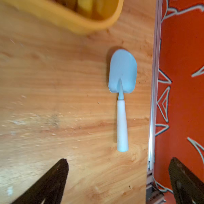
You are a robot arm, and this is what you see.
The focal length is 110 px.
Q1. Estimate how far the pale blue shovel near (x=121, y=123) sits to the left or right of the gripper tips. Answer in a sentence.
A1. The lateral offset of the pale blue shovel near (x=121, y=123) from the gripper fingertips is 0.5 cm to the right.

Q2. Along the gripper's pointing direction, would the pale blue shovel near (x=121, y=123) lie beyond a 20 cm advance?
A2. no

